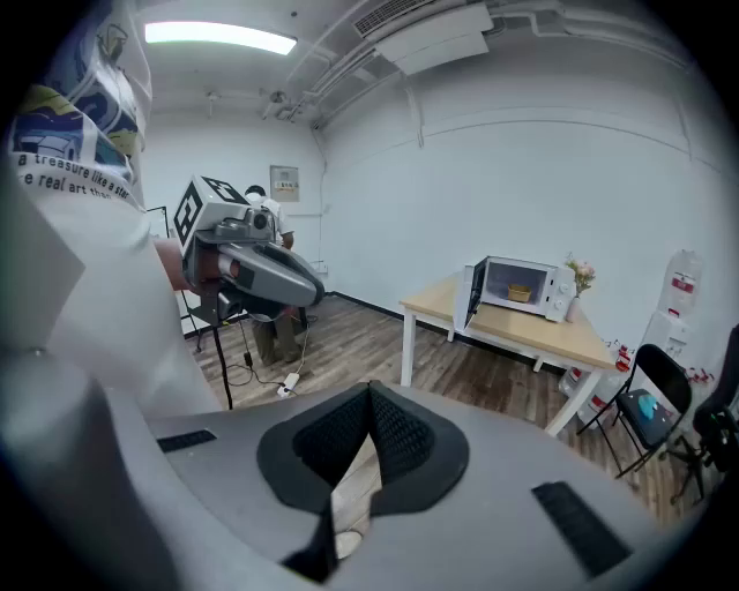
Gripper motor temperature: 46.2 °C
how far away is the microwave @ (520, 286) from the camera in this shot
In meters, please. 0.76m
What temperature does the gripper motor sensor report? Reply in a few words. 46.2 °C
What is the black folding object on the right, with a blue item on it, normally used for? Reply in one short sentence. It is a chair, normally used for sitting on.
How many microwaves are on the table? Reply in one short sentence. There is one microwave on the table.
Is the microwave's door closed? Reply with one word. No
